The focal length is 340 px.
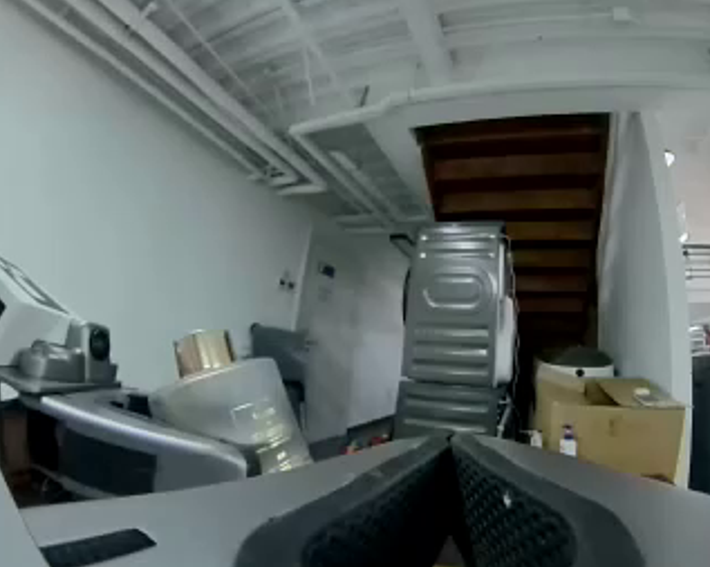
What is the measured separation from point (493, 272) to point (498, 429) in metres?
0.759

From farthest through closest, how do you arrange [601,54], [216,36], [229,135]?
[229,135] → [216,36] → [601,54]

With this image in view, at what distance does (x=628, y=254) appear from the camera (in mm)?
1713

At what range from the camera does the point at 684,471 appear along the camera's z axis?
0.872 meters

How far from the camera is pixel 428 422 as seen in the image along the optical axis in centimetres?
154.7

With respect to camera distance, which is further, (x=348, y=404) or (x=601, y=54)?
(x=348, y=404)

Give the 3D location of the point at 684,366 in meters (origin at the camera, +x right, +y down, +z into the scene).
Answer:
(1.365, 0.378, 0.982)

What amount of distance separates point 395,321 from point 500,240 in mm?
3316

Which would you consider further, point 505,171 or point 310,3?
point 505,171

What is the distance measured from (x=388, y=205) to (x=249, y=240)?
4.185 ft

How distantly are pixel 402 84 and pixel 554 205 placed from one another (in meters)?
1.328

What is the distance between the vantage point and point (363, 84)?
199.5 cm

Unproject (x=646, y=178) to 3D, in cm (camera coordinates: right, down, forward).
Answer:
(151.6, -57.4, 131.7)

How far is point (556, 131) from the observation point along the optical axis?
172.1 centimetres

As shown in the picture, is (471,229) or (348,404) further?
(348,404)

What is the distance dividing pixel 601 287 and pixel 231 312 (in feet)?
10.532

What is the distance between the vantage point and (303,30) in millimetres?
1601

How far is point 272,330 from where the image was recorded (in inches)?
106.89

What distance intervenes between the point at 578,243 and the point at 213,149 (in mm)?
2888

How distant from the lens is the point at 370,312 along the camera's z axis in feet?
14.128

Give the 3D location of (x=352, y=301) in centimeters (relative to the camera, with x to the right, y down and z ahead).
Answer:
(-3.0, 21.0, 399.6)

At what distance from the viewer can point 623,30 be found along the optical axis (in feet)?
3.577

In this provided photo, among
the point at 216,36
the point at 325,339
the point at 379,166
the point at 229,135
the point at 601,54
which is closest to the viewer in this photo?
the point at 601,54
